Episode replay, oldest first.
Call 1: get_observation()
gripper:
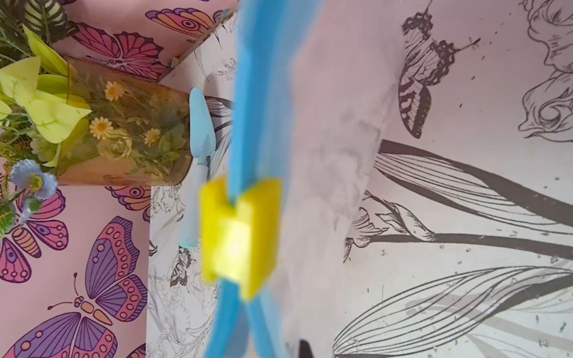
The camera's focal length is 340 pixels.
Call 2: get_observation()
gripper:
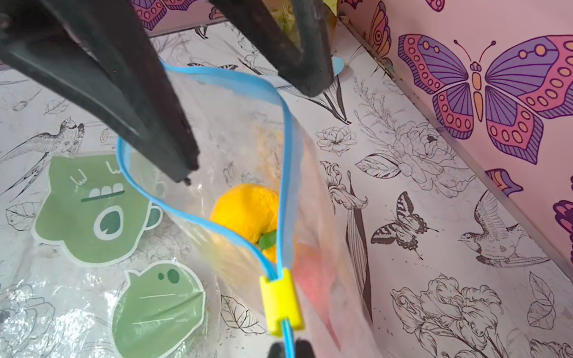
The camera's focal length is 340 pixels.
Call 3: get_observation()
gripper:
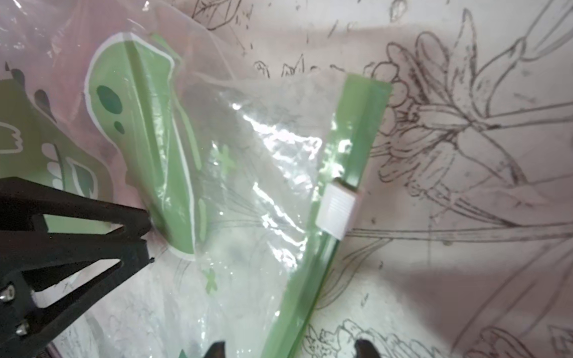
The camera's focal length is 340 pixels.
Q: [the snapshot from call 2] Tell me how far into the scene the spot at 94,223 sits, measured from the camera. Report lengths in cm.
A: around 44.1 centimetres
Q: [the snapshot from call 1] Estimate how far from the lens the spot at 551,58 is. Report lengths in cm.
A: around 17.9 centimetres
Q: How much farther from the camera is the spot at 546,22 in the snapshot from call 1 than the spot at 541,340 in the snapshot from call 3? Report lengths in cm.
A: 9.3 centimetres
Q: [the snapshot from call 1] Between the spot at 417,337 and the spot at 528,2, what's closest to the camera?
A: the spot at 528,2
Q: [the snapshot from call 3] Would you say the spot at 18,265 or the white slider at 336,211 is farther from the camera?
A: the spot at 18,265
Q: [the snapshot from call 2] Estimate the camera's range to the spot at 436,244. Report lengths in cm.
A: around 44.5 centimetres
